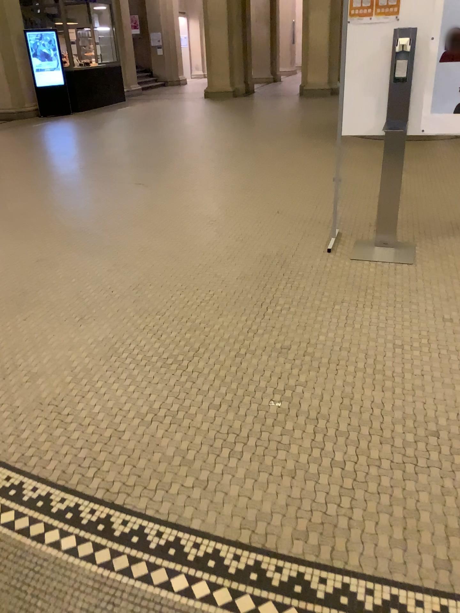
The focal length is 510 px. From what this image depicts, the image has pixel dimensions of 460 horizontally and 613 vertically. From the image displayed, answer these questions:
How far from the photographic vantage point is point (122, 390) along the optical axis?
219 cm

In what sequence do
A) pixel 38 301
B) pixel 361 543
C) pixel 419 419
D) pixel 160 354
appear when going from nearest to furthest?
pixel 361 543
pixel 419 419
pixel 160 354
pixel 38 301

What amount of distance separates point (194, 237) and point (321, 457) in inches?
95.6

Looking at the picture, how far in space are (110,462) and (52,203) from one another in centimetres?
365

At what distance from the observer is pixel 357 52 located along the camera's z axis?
310 cm

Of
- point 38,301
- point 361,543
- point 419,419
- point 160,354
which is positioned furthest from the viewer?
point 38,301

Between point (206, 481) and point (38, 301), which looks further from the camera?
point (38, 301)

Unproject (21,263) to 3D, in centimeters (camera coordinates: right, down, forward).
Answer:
(-147, -26, 360)

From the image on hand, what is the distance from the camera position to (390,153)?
3250 millimetres

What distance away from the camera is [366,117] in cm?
319

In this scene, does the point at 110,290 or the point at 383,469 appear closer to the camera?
the point at 383,469

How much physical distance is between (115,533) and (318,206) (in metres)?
3.42

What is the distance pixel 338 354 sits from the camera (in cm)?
237

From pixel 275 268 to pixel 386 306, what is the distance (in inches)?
32.0

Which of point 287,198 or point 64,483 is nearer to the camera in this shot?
point 64,483

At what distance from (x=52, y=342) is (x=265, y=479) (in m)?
1.40

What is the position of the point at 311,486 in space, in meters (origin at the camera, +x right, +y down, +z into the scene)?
(0.27, 0.61, 1.67)

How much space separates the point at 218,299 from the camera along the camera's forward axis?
295cm

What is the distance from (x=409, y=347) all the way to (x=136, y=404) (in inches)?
50.6

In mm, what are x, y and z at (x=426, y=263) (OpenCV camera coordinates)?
(1263, -233, 3246)

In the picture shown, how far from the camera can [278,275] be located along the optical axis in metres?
3.21

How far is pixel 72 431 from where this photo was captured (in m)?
1.97

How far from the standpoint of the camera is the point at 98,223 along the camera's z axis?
14.2ft
